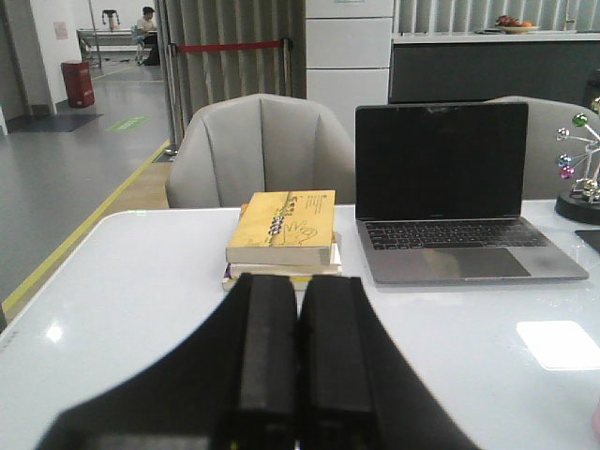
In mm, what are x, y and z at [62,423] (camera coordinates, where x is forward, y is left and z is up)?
(61, 31, -29)

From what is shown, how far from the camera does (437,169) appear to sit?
0.822m

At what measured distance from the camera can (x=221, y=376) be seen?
0.249 feet

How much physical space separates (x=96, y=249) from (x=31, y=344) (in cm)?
23.7

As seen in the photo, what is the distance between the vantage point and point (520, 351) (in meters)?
0.527

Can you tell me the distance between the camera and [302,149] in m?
1.164

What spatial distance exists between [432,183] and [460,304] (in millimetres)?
277

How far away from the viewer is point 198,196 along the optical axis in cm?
109.4

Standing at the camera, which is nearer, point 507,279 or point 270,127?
point 507,279

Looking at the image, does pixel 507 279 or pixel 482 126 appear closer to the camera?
pixel 507 279

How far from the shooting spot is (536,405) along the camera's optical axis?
1.490 ft

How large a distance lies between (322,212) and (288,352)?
64.1 centimetres

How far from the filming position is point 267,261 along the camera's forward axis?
0.637 metres

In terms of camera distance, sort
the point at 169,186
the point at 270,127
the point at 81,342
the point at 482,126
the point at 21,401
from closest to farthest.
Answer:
the point at 21,401, the point at 81,342, the point at 482,126, the point at 169,186, the point at 270,127

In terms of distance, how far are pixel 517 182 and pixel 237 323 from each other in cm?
84.2

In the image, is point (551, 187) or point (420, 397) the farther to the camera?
point (551, 187)

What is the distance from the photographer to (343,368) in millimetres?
80

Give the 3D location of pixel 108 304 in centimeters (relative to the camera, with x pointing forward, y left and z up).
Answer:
(62.5, 26.0, -13.5)

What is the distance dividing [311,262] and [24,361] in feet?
1.174

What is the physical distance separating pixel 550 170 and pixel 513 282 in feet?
1.848

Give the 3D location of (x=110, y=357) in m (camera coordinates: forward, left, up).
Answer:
(0.528, 0.217, -0.175)

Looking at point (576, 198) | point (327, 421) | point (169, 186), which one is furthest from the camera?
point (169, 186)

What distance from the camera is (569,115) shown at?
42.84 inches
